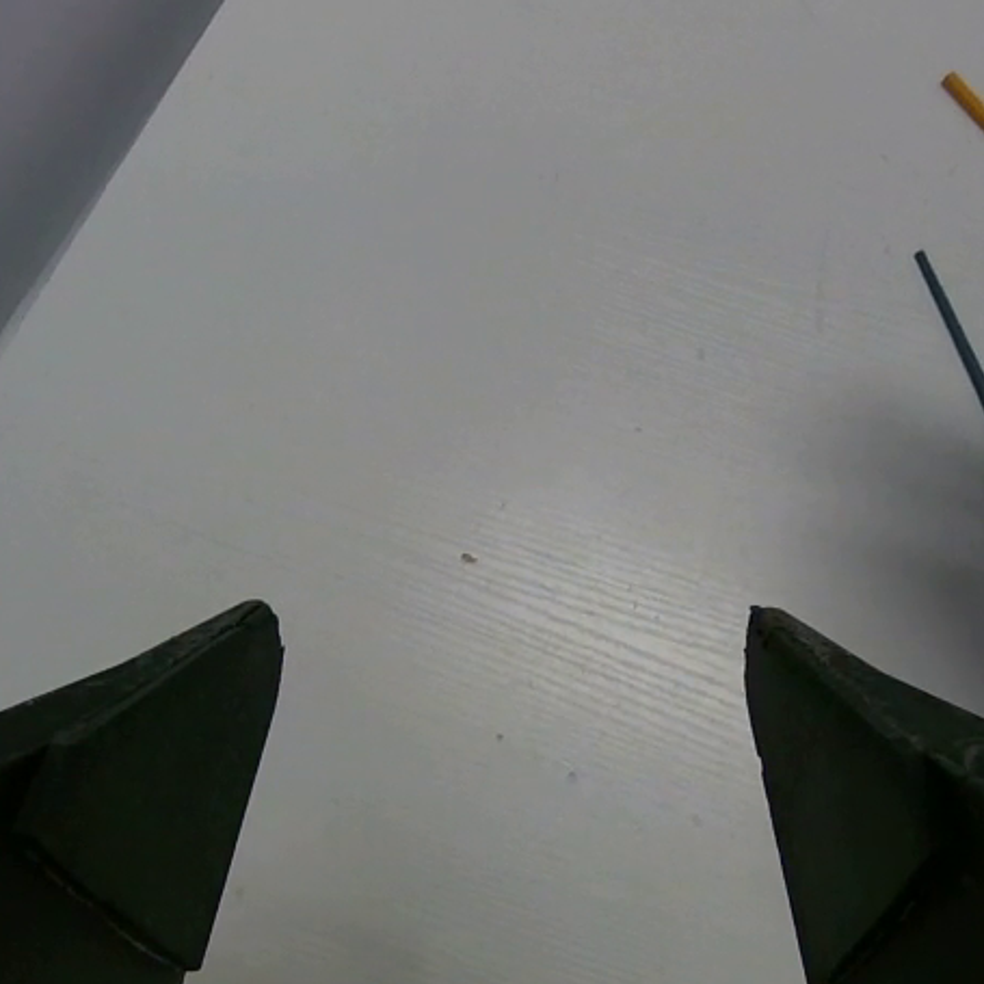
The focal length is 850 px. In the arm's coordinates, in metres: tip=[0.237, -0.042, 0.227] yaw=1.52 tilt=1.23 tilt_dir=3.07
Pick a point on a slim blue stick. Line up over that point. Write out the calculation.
Slim blue stick: pixel (952, 323)
Going straight down, the gripper lands at: (496, 746)
Offset right in the picture ≈ 0.225 m
Offset up in the picture ≈ 0.208 m
Picture right, in the arm's axes = (cos(yaw), sin(yaw)) = (cos(1.52), sin(1.52)) = (0.051, 0.999)
Picture up, in the arm's axes = (-sin(yaw), cos(yaw)) = (-0.999, 0.051)
Move = offset right * picture right + offset up * picture up = 0.225 * (0.051, 0.999) + 0.208 * (-0.999, 0.051) = (-0.196, 0.235) m
Goal = tip + move = (0.237, -0.042) + (-0.196, 0.235) = (0.041, 0.193) m
Length of the move = sqrt((-0.196)^2 + 0.235^2) = 0.306 m
Already lined up (within 0.02 m)? 0.306 >= 0.02, so no
